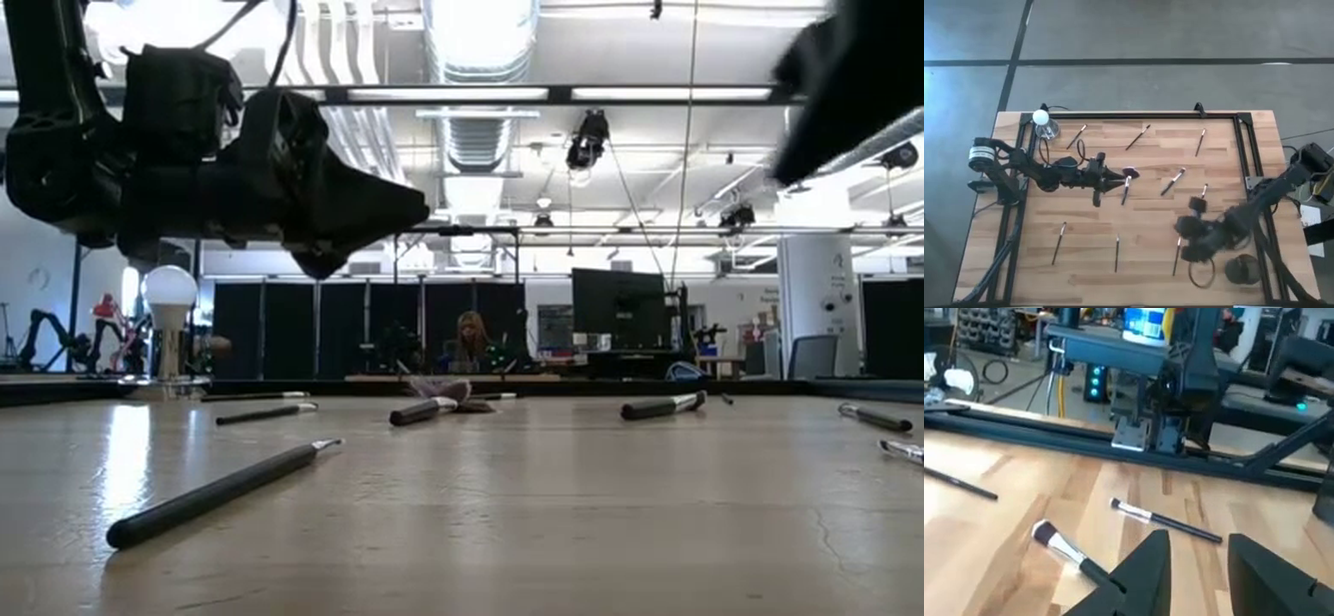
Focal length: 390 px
Hey, is the pale-tipped brush at (1074, 550) within 10 cm of your fingertips right now? Return JSON.
=> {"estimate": false}
